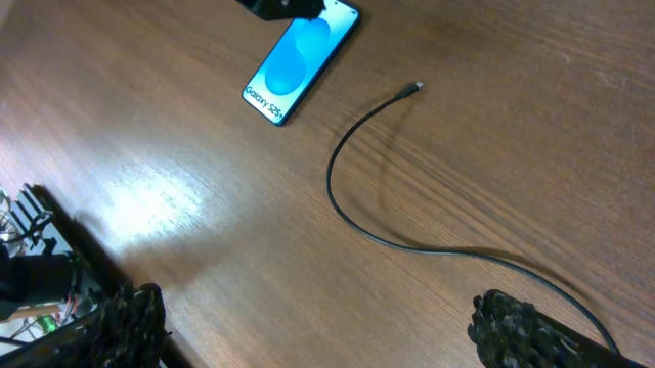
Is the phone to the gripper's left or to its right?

Left

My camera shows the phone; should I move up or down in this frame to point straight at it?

Up

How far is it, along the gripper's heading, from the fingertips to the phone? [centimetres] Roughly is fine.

Approximately 35 centimeters

